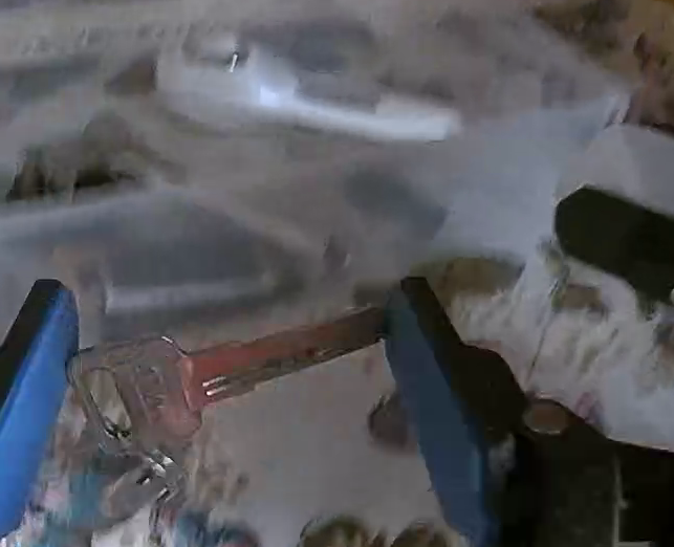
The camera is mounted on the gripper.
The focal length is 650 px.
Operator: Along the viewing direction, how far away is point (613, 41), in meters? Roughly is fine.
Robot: I'd say 0.44 m.
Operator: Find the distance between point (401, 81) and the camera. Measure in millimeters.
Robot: Close to 350 mm.
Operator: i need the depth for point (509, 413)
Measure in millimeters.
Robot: Looks like 84 mm.
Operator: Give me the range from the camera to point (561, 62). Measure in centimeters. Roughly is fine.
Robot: 26 cm from the camera.
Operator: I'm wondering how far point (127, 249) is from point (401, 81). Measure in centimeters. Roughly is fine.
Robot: Around 22 cm.
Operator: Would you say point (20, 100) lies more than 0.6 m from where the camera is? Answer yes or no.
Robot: no
